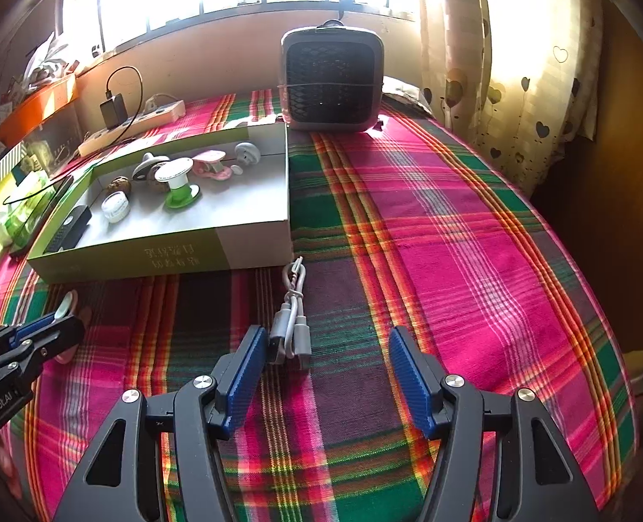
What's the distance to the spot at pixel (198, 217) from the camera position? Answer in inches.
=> Around 7.2 inches.
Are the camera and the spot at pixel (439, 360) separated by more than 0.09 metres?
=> Yep
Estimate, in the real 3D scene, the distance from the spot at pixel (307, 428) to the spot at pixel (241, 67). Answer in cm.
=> They're about 63.5 centimetres apart.
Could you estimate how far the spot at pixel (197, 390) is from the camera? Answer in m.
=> The spot at pixel (197, 390) sits about 0.069 metres away.
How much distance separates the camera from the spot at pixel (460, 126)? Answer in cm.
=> 36.1 centimetres from the camera.
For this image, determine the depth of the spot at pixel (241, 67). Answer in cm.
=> Maybe 43.9 centimetres.
